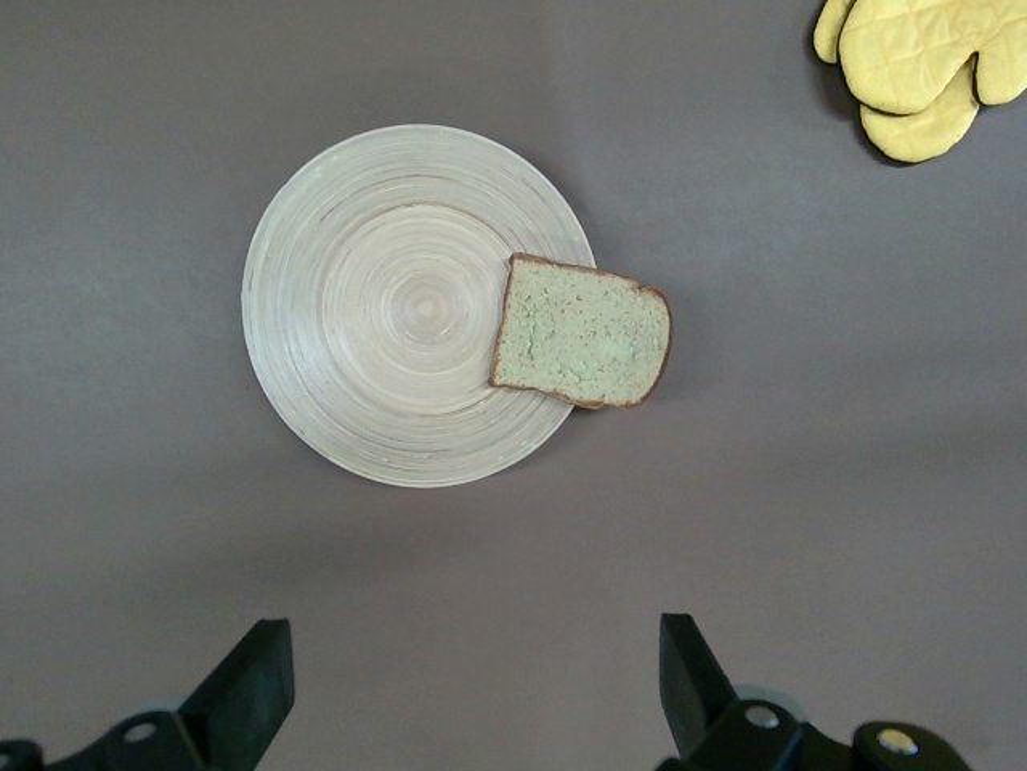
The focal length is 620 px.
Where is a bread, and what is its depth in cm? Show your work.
Position in the image: (583, 338)
Endpoints: (502, 319), (667, 354)
Size in pixels = sqrt((667 - 502)**2 + (354 - 319)**2) = 169 px
Actual size ~ 14.1 cm
Depth = focal length * actual size / size in pixels = 620 * 14.1 / 169 = 51.7 cm
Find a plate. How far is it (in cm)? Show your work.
Position in the image: (382, 248)
Endpoints: (385, 483), (441, 127)
Size in pixels = sqrt((441 - 385)**2 + (483 - 127)**2) = 360 px
Actual size ~ 30.6 cm
Depth = focal length * actual size / size in pixels = 620 * 30.6 / 360 = 52.7 cm
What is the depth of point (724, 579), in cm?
59.5
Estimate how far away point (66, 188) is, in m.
0.541
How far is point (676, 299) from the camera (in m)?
0.566
